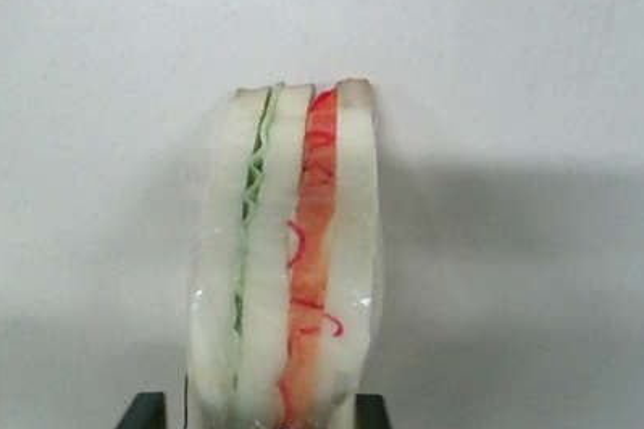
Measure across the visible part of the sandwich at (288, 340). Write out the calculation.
True size: about 4.5 cm
Edges: (189, 334), (369, 346)
Apparent size = sqrt((369 - 189)^2 + (346 - 334)^2) = 180 px
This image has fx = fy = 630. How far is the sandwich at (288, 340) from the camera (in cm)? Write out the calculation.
Distance from the camera = focal length * true size / apparent size = 630 * 4.5 / 180 = 15.8 cm
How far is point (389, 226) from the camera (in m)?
0.221
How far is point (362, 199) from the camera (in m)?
0.166
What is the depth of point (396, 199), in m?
0.219
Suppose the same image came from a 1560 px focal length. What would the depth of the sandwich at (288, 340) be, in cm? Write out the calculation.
Distance from the camera = focal length * true size / apparent size = 1560 * 4.5 / 180 = 39.0 cm
